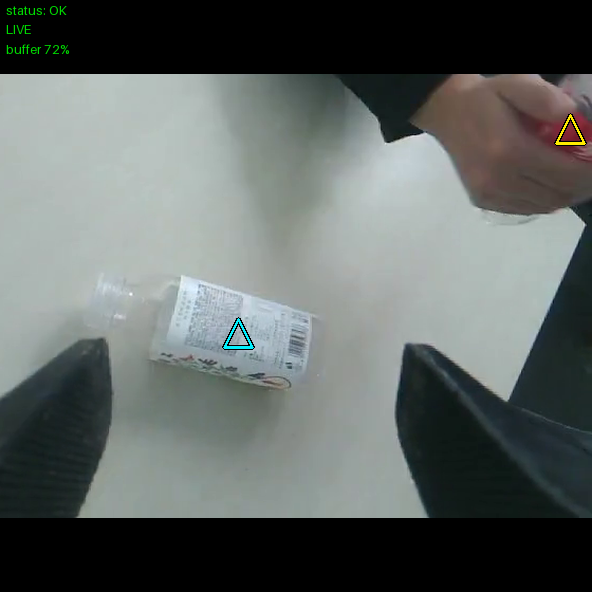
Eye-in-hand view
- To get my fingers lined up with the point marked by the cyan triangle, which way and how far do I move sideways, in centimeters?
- left 1.4 cm
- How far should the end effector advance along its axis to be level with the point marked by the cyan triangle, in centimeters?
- 23.0 cm
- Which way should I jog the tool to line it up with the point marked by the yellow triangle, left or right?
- right
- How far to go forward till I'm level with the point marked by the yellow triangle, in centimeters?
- 19.1 cm
